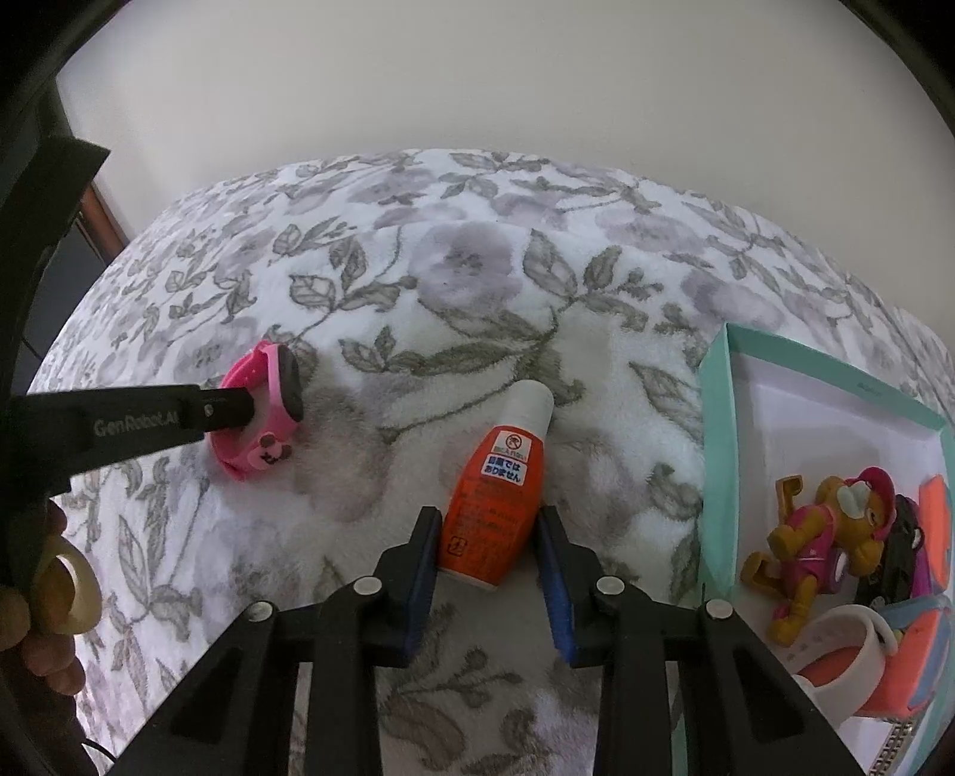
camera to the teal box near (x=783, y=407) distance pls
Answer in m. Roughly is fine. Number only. 0.13
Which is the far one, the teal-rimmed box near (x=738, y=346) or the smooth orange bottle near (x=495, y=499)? teal-rimmed box
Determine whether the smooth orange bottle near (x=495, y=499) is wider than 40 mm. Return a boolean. False
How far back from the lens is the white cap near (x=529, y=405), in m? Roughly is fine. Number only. 0.14
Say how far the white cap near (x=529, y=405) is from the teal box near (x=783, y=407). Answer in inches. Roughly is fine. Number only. 5
